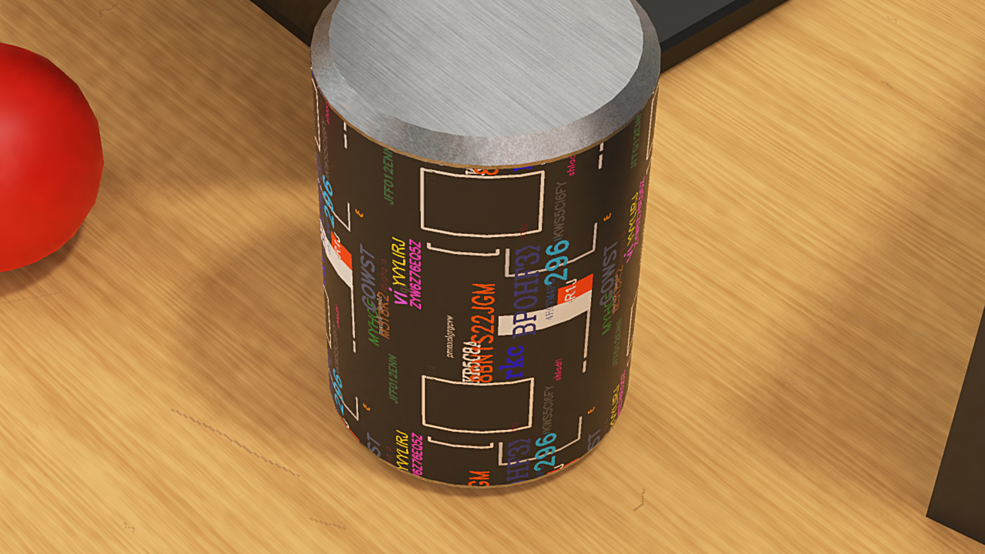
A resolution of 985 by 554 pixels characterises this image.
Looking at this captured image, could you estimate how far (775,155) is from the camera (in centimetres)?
56.2

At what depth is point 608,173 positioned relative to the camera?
0.414 meters

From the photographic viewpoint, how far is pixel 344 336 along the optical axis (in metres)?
0.459

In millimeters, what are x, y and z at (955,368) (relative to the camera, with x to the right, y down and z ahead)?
(117, 23, 507)

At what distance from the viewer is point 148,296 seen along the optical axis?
0.519 metres

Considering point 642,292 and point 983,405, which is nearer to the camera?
point 983,405

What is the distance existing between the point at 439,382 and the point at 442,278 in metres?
0.033

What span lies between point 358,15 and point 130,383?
0.410ft

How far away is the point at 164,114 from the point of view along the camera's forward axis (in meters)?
0.569

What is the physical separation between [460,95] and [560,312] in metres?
0.056

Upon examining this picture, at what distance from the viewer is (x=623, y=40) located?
0.421 m

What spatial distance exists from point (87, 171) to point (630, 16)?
155mm

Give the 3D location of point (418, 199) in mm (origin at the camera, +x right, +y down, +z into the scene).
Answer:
(-15, -16, 409)

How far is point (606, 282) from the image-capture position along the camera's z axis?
17.31 inches

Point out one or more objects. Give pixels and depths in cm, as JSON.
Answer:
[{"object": "can", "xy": [482, 226], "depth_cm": 41.1}]

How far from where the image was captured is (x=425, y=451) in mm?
465

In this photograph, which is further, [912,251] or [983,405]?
[912,251]

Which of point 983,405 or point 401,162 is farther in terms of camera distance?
point 983,405
